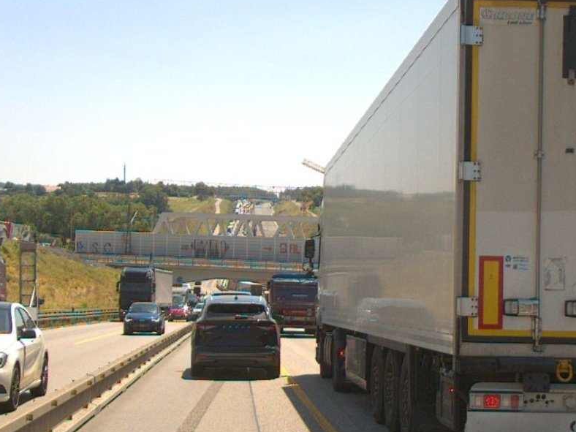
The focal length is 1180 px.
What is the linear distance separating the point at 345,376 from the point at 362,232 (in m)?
3.71

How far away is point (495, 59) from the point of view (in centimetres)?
877

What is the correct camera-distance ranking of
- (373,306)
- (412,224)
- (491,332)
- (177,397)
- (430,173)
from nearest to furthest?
(491,332)
(430,173)
(412,224)
(373,306)
(177,397)

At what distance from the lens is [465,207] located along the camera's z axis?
962 centimetres

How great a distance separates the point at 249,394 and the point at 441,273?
9.06 metres

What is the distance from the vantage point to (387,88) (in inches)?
561

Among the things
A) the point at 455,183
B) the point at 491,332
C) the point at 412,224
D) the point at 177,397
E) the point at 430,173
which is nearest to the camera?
the point at 491,332

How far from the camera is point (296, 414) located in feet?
51.9

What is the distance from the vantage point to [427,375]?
37.9 feet

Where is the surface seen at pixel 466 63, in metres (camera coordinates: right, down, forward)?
(1.42, -1.15, 9.50)

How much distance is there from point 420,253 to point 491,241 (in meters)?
2.60

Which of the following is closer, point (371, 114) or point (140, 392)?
point (371, 114)

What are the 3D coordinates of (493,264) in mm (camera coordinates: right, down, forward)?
(1570, 354, 9079)

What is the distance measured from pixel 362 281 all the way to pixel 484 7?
25.5 feet

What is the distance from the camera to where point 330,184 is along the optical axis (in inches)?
885

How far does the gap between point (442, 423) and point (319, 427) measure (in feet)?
10.2

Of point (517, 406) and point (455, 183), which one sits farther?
point (455, 183)

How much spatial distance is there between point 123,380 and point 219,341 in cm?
382

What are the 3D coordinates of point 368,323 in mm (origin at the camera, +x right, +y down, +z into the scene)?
(1078, 1372, 15833)

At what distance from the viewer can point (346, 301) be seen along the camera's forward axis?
19.0 metres

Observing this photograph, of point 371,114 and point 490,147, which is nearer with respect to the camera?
point 490,147

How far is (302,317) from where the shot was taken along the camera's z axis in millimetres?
53283

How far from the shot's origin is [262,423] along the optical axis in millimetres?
14538
